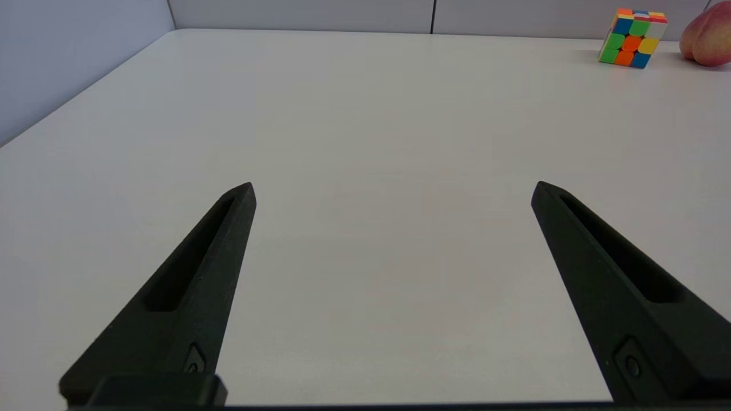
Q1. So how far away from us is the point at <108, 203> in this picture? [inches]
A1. 10.3 in

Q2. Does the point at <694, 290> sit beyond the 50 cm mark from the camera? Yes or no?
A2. no

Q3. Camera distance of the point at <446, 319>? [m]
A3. 0.196 m

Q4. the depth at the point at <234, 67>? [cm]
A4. 46.0 cm

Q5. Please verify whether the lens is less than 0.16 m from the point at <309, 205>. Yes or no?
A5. no

